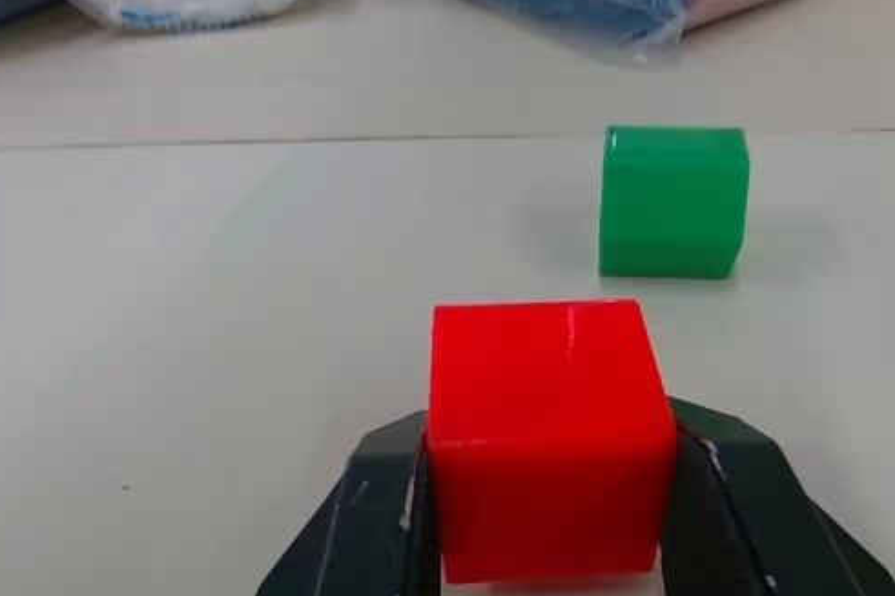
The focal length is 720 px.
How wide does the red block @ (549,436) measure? 0.027 metres
